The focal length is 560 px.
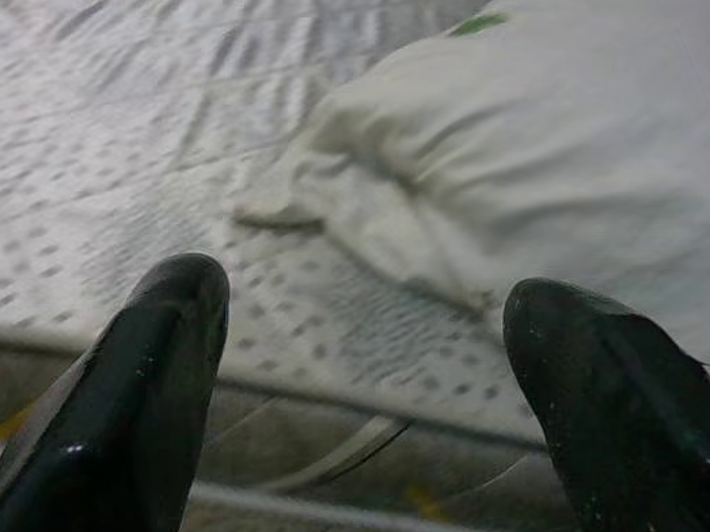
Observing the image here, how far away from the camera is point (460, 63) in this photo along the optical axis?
1.087 feet

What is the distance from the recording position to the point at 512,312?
105 millimetres

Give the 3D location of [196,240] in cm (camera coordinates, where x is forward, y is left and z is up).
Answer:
(33.9, 9.9, 1.6)

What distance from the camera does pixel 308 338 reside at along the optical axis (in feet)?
0.999

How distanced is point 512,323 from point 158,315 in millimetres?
64

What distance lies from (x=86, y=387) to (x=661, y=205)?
26.0 centimetres

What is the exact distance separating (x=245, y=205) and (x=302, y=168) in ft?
0.149

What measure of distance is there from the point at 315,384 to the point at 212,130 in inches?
9.26

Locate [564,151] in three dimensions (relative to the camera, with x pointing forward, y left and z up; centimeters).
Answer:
(27.9, -10.4, 5.8)

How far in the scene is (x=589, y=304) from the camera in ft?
0.278

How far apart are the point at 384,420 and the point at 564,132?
0.173 metres

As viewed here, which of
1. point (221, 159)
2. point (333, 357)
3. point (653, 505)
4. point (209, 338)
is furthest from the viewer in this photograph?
point (221, 159)

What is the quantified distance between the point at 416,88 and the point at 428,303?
130 millimetres

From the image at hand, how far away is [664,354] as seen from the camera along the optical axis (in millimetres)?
71

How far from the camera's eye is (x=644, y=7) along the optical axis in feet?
1.111

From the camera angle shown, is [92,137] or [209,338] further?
[92,137]

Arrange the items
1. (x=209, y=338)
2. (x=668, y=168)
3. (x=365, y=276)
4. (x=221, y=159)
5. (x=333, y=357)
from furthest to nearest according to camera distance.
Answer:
1. (x=221, y=159)
2. (x=365, y=276)
3. (x=333, y=357)
4. (x=668, y=168)
5. (x=209, y=338)

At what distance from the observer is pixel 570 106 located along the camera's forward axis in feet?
0.943

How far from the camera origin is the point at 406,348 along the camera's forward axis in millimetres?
312

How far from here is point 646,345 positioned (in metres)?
0.073

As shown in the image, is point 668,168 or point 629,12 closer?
point 668,168

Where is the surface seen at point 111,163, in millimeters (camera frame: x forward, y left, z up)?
(375, 168, 71)
